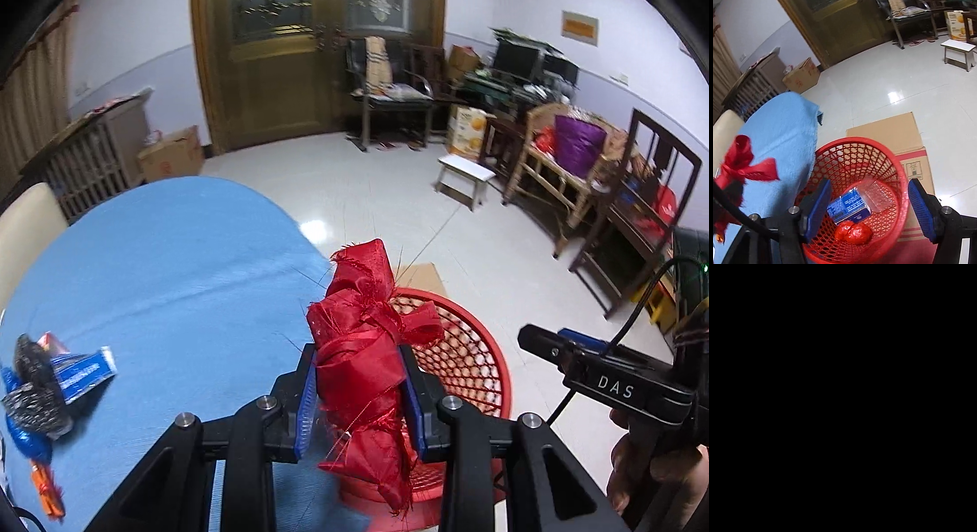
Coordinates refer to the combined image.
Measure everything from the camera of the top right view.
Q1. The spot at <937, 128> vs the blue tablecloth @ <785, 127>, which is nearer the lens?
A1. The blue tablecloth @ <785, 127>

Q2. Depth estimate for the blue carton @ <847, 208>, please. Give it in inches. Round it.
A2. 11in

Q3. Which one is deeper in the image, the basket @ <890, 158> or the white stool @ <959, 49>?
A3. The white stool

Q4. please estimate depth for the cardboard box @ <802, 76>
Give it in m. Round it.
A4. 2.10m

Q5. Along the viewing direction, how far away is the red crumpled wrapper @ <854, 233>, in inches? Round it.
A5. 10in

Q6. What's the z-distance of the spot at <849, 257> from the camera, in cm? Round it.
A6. 18cm

